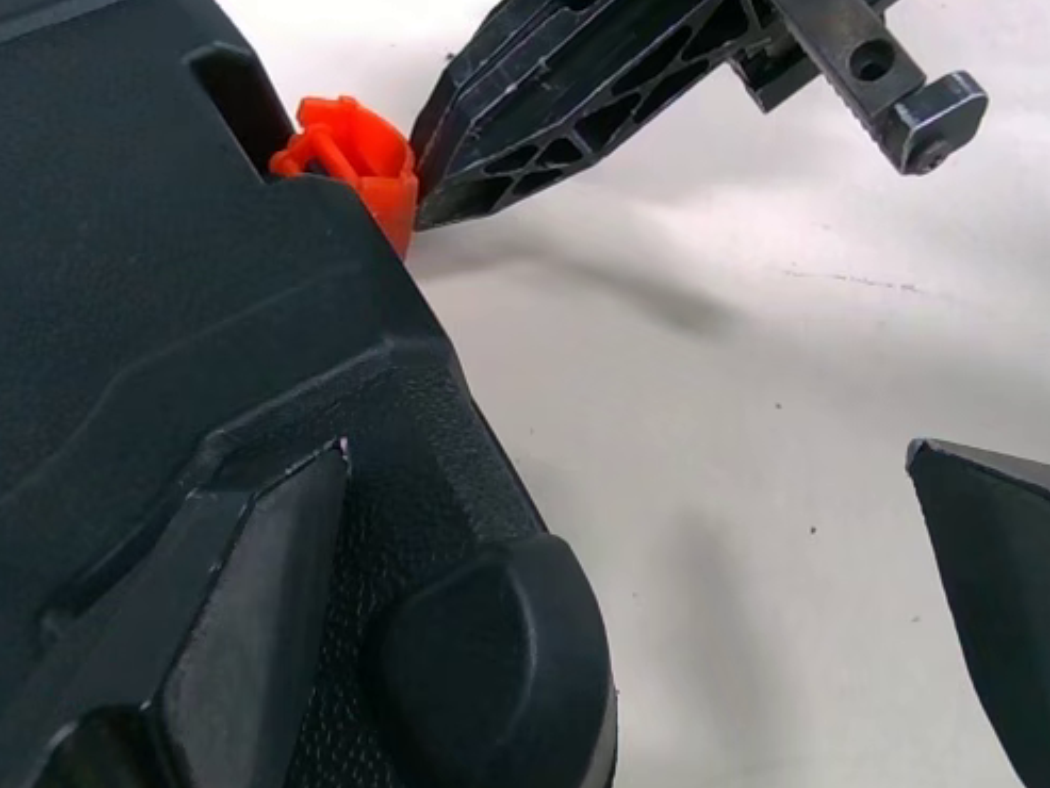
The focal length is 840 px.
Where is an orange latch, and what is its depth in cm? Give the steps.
Position in the image: (343, 141)
Edges: (300, 127), (416, 203)
Size in pixels = √((416 − 300)² + (203 − 127)²) = 139 px
Physical size ≈ 2.5 cm
Distance = focal length × physical size / size in pixels = 840 × 2.5 / 139 = 15.1 cm
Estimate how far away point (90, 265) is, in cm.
11.7
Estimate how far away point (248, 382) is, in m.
0.109
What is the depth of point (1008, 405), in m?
0.174
